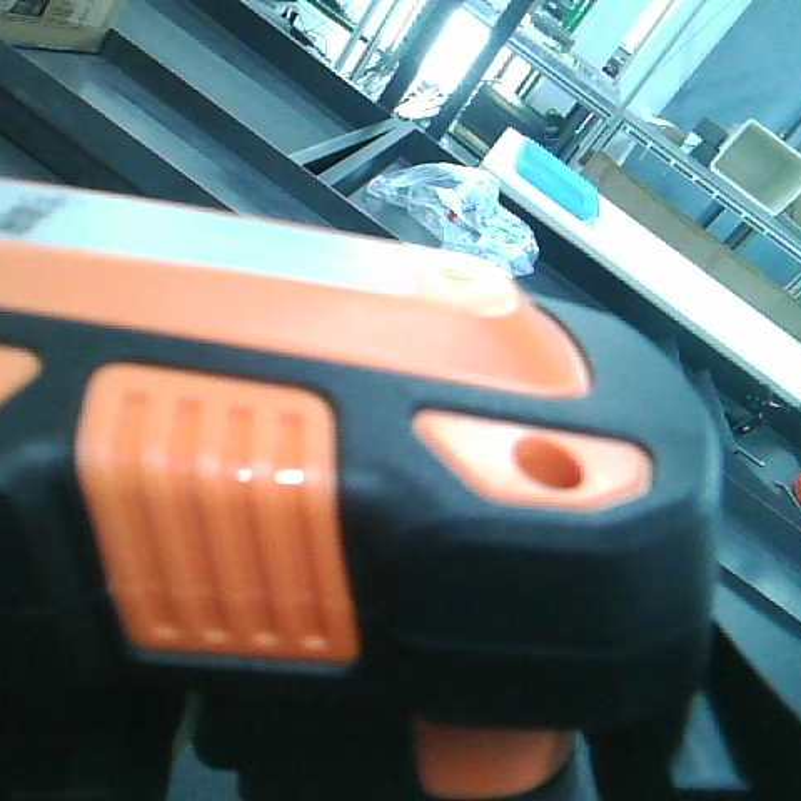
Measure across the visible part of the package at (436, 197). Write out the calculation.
Real size ~ 31.0 cm
Opposite edges: (381, 176), (533, 236)
Apparent size = sqrt((533 - 381)**2 + (236 - 176)**2) = 163 px
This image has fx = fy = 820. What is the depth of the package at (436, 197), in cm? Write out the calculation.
Distance from the camera = focal length * real size / apparent size = 820 * 31.0 / 163 = 156.0 cm
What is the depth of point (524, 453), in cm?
6.4
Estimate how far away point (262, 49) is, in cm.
180.3
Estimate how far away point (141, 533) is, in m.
0.06
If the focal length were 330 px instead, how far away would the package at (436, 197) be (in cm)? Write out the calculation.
Distance from the camera = focal length * real size / apparent size = 330 * 31.0 / 163 = 62.8 cm
